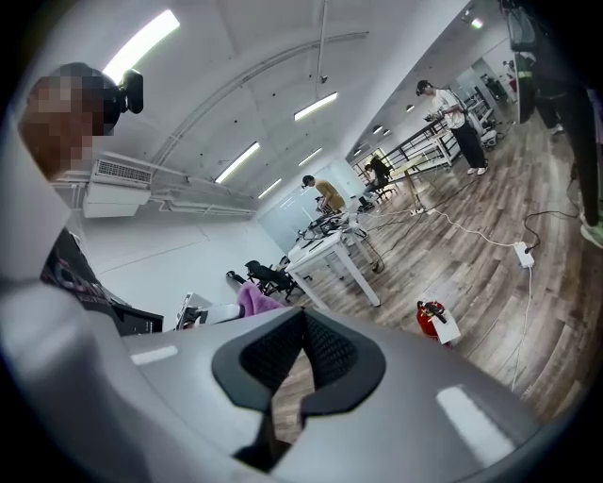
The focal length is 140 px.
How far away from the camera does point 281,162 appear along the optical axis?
544.9 centimetres

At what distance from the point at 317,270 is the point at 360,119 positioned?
15.911 feet

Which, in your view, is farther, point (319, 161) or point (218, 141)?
point (319, 161)

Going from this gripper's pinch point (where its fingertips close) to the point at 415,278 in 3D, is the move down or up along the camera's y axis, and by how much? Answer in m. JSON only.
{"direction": "down", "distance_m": 0.314}

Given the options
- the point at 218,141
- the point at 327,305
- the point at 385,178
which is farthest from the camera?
the point at 385,178

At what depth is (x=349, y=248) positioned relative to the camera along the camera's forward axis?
2.76 m

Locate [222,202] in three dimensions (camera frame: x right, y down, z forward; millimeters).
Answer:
(-2739, -1194, 4296)

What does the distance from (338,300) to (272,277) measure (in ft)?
3.89

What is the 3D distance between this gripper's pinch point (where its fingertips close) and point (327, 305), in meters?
1.79

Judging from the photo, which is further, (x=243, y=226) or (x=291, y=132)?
(x=243, y=226)

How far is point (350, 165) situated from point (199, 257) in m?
6.22

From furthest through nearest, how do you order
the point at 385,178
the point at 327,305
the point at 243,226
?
the point at 243,226
the point at 385,178
the point at 327,305

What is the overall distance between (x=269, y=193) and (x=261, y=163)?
1.28m

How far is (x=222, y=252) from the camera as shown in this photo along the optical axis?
336.2 centimetres

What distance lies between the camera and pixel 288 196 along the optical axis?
5.61 m

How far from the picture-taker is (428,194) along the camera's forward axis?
202.1 centimetres

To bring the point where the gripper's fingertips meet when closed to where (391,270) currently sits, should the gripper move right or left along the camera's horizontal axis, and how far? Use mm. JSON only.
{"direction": "right", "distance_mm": 959}

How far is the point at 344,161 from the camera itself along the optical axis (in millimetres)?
5459

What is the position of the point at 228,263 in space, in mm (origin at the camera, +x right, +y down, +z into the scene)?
(-1912, 639, 3284)

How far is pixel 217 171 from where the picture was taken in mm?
3413

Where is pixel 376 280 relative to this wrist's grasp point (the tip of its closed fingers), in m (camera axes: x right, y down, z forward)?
(0.799, 0.418, 1.342)

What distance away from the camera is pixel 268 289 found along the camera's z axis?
3133mm

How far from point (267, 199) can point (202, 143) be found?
3.53m

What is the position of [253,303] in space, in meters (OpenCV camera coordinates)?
(-0.067, 0.086, 0.172)

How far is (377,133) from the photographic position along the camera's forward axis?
4.80 meters

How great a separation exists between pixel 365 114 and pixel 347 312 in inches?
203.98
